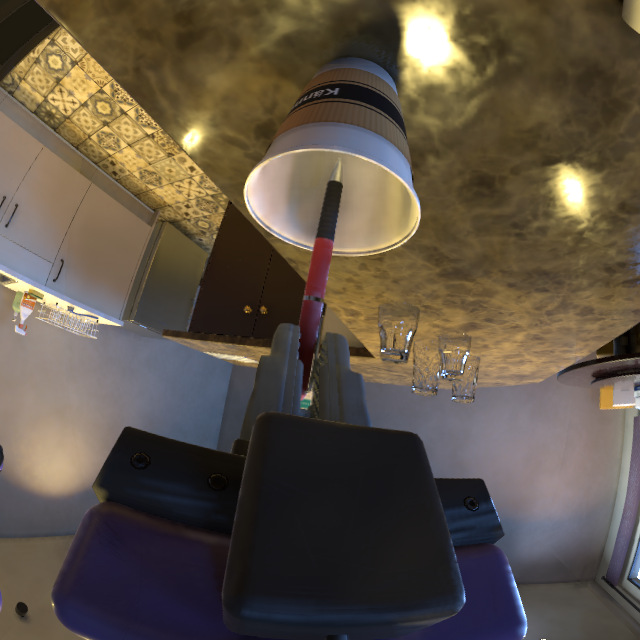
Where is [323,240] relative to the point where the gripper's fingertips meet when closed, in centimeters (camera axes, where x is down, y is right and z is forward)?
(-5.5, 0.8, 0.2)

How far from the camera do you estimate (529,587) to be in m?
1.969

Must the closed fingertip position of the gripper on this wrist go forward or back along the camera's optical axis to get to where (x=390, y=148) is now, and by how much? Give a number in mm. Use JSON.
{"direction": "back", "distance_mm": 26}

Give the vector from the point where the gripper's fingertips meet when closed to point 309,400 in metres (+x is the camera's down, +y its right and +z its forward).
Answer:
(0.414, -0.050, 1.548)

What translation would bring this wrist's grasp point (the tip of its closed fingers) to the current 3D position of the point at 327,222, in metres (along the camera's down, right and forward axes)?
(-0.065, 0.010, 0.003)

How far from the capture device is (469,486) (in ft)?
0.237

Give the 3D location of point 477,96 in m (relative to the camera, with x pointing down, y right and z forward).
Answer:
(-0.152, 0.107, 0.167)

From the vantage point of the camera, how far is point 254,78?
7.34 inches

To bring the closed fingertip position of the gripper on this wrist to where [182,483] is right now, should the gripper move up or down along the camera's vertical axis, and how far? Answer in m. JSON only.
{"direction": "down", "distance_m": 0.018}

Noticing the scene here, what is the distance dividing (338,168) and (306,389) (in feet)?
0.387

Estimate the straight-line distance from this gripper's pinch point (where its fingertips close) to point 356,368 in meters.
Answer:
1.218

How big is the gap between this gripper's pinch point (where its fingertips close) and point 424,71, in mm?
192

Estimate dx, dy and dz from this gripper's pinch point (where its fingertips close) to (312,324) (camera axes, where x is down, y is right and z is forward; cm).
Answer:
(-1.4, 0.3, 0.0)

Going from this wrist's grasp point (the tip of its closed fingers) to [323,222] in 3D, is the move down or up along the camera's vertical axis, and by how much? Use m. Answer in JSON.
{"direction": "up", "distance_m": 0.065}

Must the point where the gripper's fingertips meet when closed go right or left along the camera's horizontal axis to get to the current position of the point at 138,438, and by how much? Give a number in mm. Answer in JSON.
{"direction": "left", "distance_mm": 35}

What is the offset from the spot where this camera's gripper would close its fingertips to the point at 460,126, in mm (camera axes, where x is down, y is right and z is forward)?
(-160, 111, 40)

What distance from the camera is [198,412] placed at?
3.484 metres

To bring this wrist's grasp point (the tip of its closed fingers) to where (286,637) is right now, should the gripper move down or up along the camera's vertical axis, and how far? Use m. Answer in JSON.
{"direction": "down", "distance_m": 0.030}
